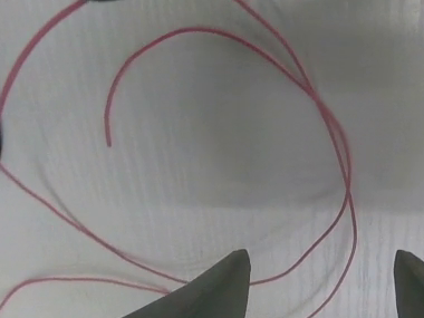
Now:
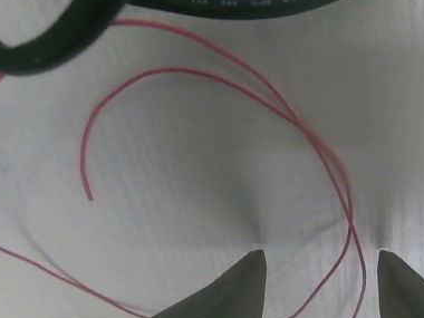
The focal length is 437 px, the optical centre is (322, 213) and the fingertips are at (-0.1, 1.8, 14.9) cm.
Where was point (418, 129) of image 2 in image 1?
[417, 112]
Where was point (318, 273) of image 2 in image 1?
[310, 238]
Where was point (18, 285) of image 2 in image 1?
[25, 221]
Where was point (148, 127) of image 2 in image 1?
[174, 82]
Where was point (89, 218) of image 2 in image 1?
[105, 163]
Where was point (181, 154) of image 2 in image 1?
[199, 111]
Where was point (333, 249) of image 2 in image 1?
[326, 216]
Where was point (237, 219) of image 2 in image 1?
[240, 179]
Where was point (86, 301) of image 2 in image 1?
[88, 246]
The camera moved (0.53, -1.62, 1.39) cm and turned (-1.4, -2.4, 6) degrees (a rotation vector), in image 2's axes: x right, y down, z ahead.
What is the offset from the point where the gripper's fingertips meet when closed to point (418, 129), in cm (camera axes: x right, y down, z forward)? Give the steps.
In image 1: (417, 112)
Lens distortion: small
Without the rotation = (417, 112) rotated by (1.4, 2.4, -6) degrees = (425, 89)
Parallax in y = 89 - 129 = -40 px
Pixels from centre = 89 - 213 = -124 px
Depth = (focal length · move down - pixels from centre · move ahead) / parallax = (437 · (-1.62) - (-124) · 1.39) / (-40) = (-707.94 - (-172.36)) / (-40) = -535.58 / (-40) = 13.4 cm
Right of the camera = (x - centre x) · depth / focal length = (418 - 322) · 13.4 / 437 = 2.9 cm
Down from the camera = (y - centre y) · depth / focal length = (129 - 213) · 13.4 / 437 = -2.6 cm
From the fingertips = (right, down, depth) - fingertips = (2.9, -2.6, 13.4) - (-0.1, 1.8, 14.9) = (3.0, -4.4, -1.5) cm
Is that point where the fingertips would close? no
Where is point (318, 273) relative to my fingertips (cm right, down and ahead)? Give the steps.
In image 1: (310, 238)
Lens distortion: small
Without the rotation = (310, 238) rotated by (1.4, 2.4, -6) degrees = (330, 227)
Parallax in y = 227 - 273 = -46 px
Pixels from centre = 227 - 213 = 14 px
Depth = (focal length · move down - pixels from centre · move ahead) / parallax = (437 · (-1.62) - 14 · 1.39) / (-46) = (-707.94 - 19.46) / (-46) = -727.4 / (-46) = 15.8 cm
Right of the camera = (x - centre x) · depth / focal length = (318 - 322) · 15.8 / 437 = -0.1 cm
Down from the camera = (y - centre y) · depth / focal length = (273 - 213) · 15.8 / 437 = 2.2 cm
From the fingertips = (right, down, depth) - fingertips = (-0.1, 2.2, 15.8) - (-0.1, 1.8, 14.9) = (0.0, 0.4, 0.9) cm
Is that point where the fingertips would close? yes
